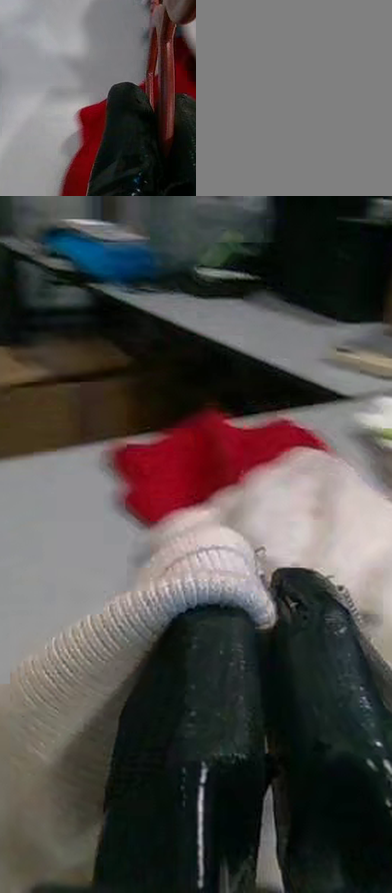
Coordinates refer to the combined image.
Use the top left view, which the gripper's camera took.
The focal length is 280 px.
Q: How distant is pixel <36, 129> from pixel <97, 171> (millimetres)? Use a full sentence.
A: As the crow flies, pixel <97, 171> to pixel <36, 129> is 166 millimetres.
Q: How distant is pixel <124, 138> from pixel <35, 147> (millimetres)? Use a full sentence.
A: As the crow flies, pixel <35, 147> to pixel <124, 138> is 162 millimetres.
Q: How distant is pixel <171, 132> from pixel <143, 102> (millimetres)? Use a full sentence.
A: As the crow flies, pixel <143, 102> to pixel <171, 132> is 13 millimetres.
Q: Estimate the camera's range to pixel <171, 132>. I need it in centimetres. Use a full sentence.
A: The distance from the camera to pixel <171, 132> is 6.8 centimetres.
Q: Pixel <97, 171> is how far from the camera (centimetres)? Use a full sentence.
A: The depth of pixel <97, 171> is 6.3 centimetres.
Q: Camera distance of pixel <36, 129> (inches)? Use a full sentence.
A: The distance from the camera to pixel <36, 129> is 8.7 inches.
